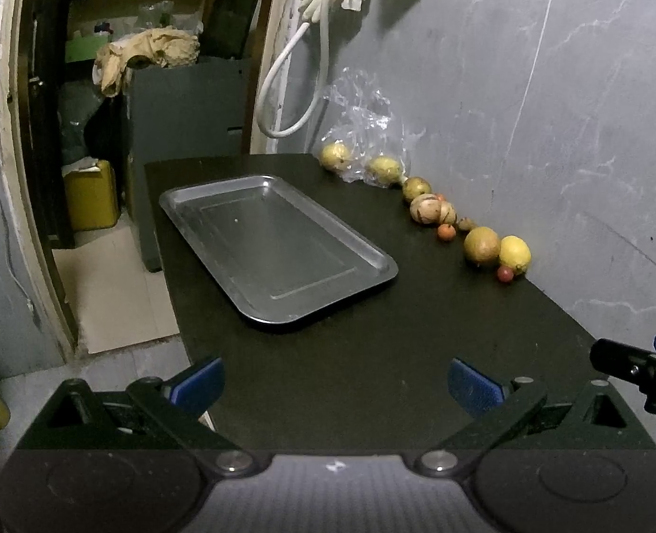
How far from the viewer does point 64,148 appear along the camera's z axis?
1.25m

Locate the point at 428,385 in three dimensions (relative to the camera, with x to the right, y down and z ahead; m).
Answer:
(0.090, 0.107, 0.293)

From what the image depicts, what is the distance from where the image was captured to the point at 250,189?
0.54 meters

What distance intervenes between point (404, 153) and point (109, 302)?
48.44 inches

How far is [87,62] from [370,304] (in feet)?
6.36

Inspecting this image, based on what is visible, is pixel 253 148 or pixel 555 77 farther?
pixel 253 148

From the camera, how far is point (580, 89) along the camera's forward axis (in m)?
0.34

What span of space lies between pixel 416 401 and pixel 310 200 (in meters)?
0.33

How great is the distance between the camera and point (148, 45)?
1112 millimetres

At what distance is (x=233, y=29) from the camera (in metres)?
1.12

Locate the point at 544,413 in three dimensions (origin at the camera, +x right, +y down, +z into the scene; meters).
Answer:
(0.061, 0.042, 0.078)

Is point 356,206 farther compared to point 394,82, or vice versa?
point 394,82

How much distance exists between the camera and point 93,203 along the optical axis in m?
1.45

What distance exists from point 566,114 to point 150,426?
548 millimetres

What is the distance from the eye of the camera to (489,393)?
9.9cm

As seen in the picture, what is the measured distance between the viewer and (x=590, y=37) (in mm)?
295

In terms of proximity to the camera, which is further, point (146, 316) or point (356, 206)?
point (146, 316)
